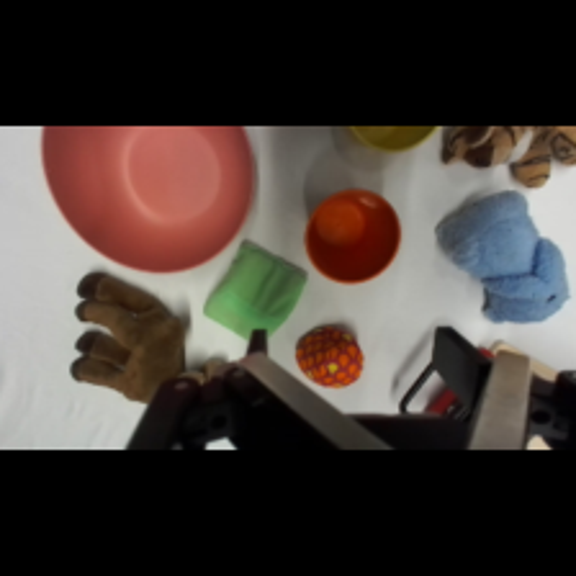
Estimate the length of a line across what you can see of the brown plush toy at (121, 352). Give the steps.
True size: about 11.2 cm
Opposite edges: (108, 388), (144, 294)
Size in pixels = sqrt((144 - 108)^2 + (388 - 294)^2) = 101 px
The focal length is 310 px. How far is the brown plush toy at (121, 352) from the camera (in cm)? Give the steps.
Depth = focal length * true size / size in pixels = 310 * 11.2 / 101 = 34.4 cm
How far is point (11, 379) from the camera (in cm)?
39.4
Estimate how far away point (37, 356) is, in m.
0.384
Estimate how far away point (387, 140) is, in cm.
29.3
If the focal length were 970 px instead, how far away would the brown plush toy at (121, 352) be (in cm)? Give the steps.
Depth = focal length * true size / size in pixels = 970 * 11.2 / 101 = 107.6 cm
